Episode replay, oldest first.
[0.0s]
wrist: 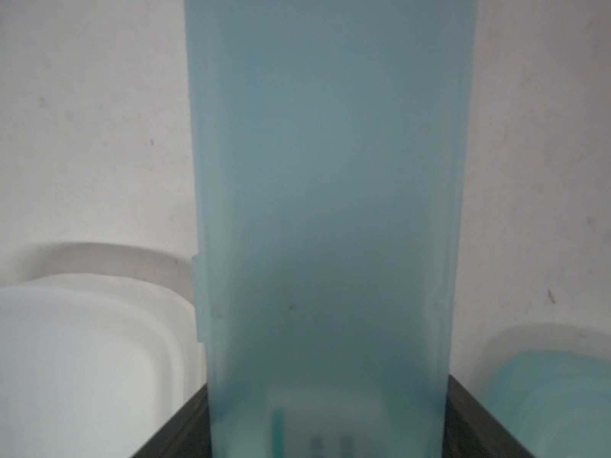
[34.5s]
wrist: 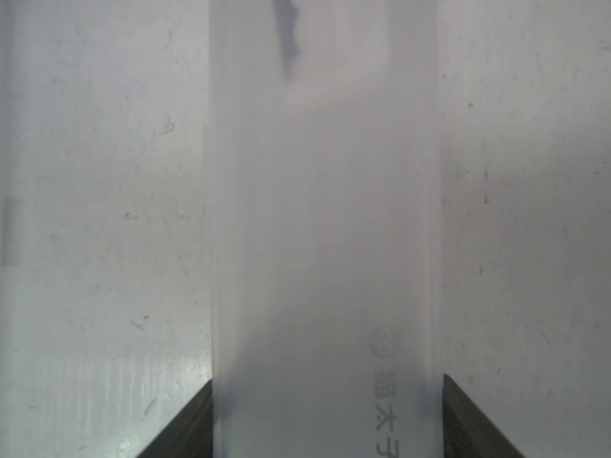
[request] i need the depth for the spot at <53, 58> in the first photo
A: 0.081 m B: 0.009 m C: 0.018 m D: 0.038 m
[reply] A: 0.081 m
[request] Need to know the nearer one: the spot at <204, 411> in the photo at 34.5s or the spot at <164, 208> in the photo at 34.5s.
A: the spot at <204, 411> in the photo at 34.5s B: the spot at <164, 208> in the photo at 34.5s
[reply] A: the spot at <204, 411> in the photo at 34.5s
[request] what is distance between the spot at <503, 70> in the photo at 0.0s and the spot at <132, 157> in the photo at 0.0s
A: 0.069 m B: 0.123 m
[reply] B: 0.123 m
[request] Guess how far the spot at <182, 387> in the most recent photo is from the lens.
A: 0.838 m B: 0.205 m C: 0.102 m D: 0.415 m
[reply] C: 0.102 m
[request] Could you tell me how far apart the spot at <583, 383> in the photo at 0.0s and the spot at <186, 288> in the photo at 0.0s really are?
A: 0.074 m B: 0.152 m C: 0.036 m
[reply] B: 0.152 m
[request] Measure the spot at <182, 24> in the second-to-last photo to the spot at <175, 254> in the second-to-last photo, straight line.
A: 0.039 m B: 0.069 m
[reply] B: 0.069 m
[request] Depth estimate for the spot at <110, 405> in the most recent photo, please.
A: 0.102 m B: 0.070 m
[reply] A: 0.102 m
